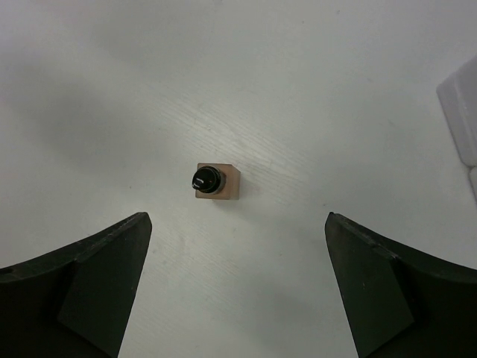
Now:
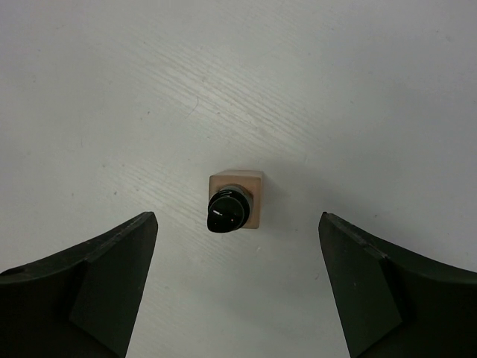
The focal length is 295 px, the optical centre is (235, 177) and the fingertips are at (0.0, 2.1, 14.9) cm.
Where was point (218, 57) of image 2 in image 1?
[210, 90]
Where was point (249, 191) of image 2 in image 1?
[223, 172]
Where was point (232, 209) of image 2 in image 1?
[209, 177]
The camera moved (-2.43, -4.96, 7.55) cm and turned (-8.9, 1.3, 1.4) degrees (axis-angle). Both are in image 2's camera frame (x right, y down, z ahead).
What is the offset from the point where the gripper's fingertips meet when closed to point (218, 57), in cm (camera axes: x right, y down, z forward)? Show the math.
In image 1: (210, 90)
Lens distortion: small
With the camera's turn undone = (210, 90) rotated by (8.9, -1.3, -1.4) degrees = (199, 38)
Shift in x = 199 - 218 = -19 px
Pixels from centre = 199 - 235 = -36 px
Depth = (focal length * move right - pixels from centre * move ahead) / shift = (295 * (-2.43) - (-36) * 7.55) / (-19) = (-716.85 - (-271.8)) / (-19) = -445.05 / (-19) = 23.4 cm
Right of the camera = (x - centre x) * depth / focal length = (218 - 235) * 23.4 / 295 = -1.3 cm
Down from the camera = (y - centre y) * depth / focal length = (57 - 177) * 23.4 / 295 = -9.5 cm
From the fingertips = (right, down, depth) - fingertips = (-1.3, -9.5, 23.4) - (0.0, 2.1, 14.9) = (-1.3, -11.6, 8.5) cm
Between the fingers? no
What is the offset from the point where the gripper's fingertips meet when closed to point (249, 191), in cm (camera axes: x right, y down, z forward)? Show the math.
In image 1: (223, 172)
Lens distortion: small
With the camera's turn undone = (223, 172) rotated by (8.9, -1.3, -1.4) degrees = (215, 126)
Shift in y = 126 - 191 = -65 px
Pixels from centre = 126 - 177 = -51 px
Depth = (focal length * move down - pixels from centre * move ahead) / shift = (295 * (-4.96) - (-51) * 7.55) / (-65) = (-1463.2 - (-385.05)) / (-65) = -1078.15 / (-65) = 16.6 cm
Right of the camera = (x - centre x) * depth / focal length = (249 - 235) * 16.6 / 295 = 0.8 cm
Down from the camera = (y - centre y) * depth / focal length = (191 - 177) * 16.6 / 295 = 0.8 cm
From the fingertips = (right, down, depth) - fingertips = (0.8, 0.8, 16.6) - (0.0, 2.1, 14.9) = (0.8, -1.3, 1.7) cm
Between the fingers? no
